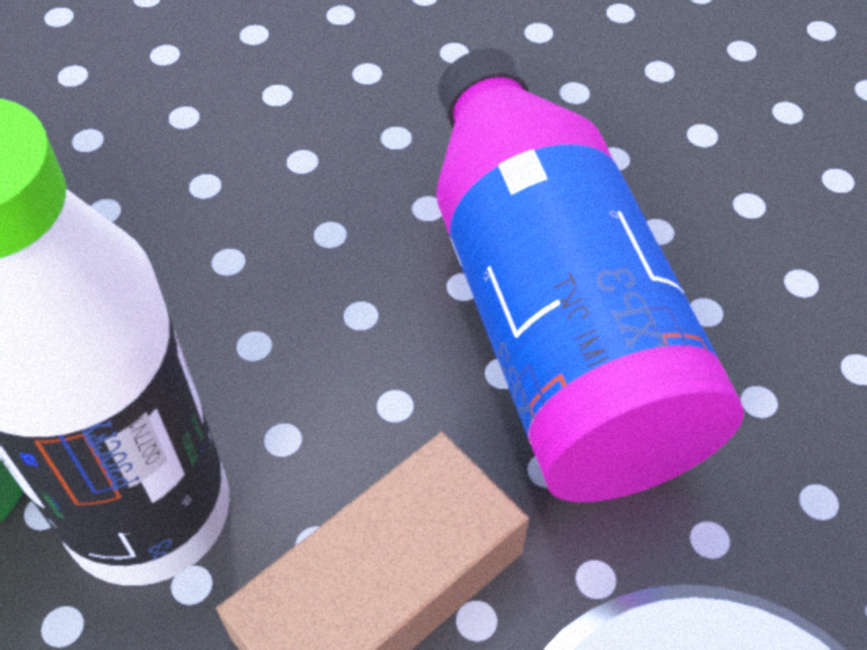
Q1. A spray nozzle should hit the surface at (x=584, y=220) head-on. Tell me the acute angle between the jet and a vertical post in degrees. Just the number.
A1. 4

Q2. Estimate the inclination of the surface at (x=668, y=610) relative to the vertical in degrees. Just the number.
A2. 90

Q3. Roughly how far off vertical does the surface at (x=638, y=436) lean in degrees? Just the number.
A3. 0

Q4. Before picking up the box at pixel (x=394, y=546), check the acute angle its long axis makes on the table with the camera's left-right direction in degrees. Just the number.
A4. 41

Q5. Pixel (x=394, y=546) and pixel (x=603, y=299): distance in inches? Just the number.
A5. 3

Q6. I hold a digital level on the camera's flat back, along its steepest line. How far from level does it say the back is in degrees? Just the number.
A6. 34

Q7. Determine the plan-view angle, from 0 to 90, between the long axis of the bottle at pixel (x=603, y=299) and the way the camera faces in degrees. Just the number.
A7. 17

